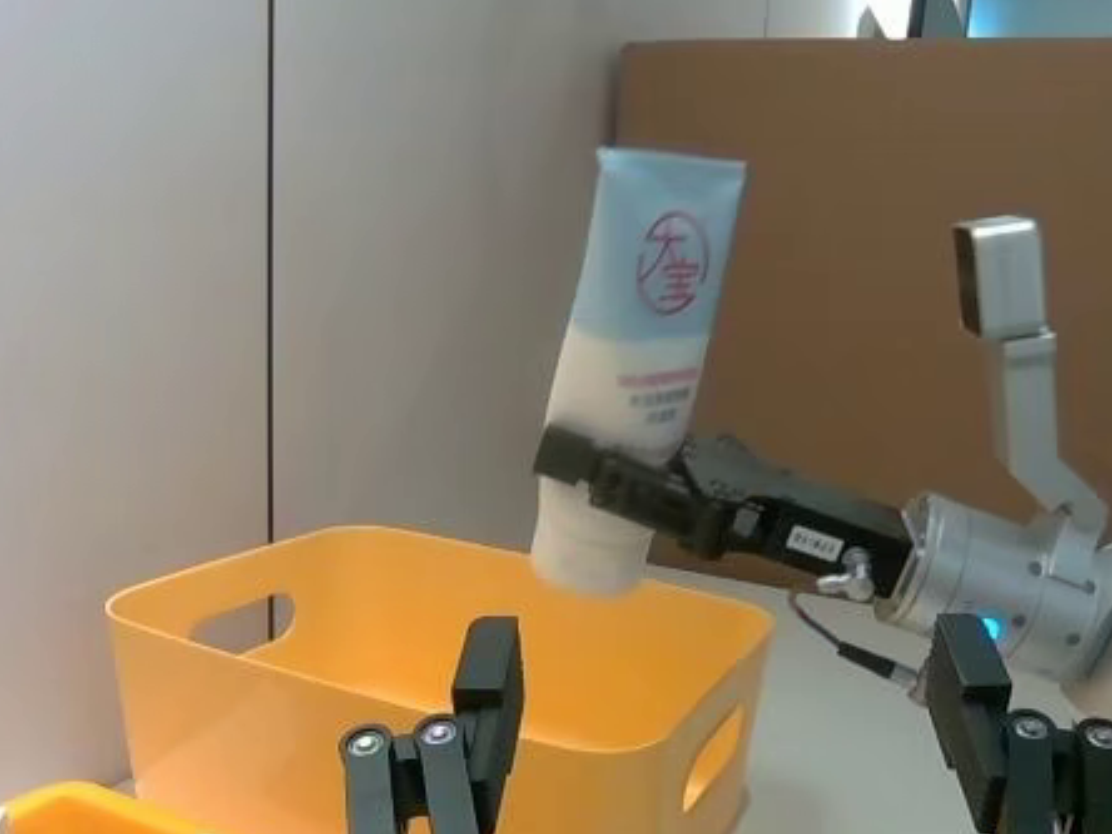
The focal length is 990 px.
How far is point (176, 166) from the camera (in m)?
0.512
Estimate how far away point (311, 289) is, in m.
0.619
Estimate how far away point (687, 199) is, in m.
0.348
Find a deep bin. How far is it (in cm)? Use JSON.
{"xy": [422, 662], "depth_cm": 63.4}
